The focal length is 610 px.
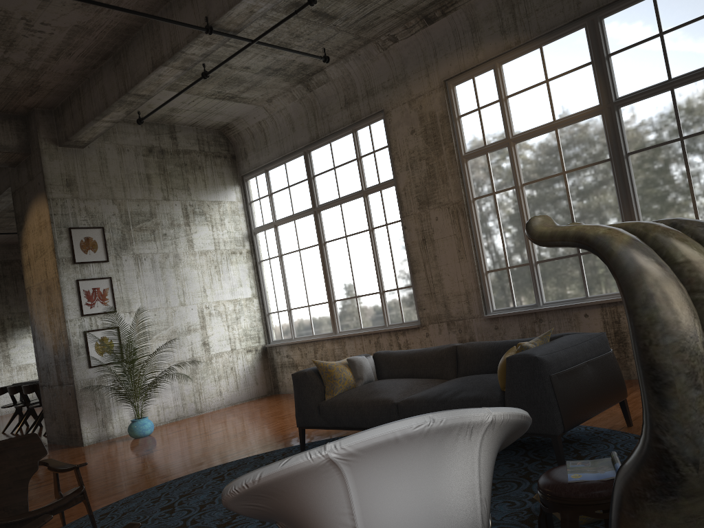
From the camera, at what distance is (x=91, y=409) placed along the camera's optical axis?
9395 millimetres

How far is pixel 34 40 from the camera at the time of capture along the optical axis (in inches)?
295

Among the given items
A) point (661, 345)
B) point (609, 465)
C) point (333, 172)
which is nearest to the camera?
point (661, 345)

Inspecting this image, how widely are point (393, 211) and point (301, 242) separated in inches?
88.0

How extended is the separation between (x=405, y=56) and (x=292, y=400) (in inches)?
231

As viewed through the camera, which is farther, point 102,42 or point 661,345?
point 102,42

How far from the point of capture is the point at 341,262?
10445 mm

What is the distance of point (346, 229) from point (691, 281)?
9.14 metres

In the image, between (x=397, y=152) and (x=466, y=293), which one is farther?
(x=397, y=152)

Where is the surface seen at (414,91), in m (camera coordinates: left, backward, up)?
(-0.92, -9.00, 2.84)

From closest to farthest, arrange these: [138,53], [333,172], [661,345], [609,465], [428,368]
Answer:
[661,345]
[609,465]
[428,368]
[138,53]
[333,172]

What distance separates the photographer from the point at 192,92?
32.4 ft

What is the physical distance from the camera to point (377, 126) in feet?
31.6

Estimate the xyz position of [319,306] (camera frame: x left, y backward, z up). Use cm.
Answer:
(58, -1091, -41)

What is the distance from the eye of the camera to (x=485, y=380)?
5052mm

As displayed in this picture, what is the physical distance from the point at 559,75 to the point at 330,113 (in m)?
3.98

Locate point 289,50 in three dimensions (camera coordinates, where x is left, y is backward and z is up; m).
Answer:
(0.77, -7.46, 2.85)

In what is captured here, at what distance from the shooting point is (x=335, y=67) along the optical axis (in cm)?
974

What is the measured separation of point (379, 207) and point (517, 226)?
2.45 m

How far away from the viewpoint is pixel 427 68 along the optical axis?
881 cm

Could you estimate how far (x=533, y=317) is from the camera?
7.99 meters

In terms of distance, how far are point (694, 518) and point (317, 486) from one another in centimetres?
92

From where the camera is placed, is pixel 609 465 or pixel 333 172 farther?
pixel 333 172
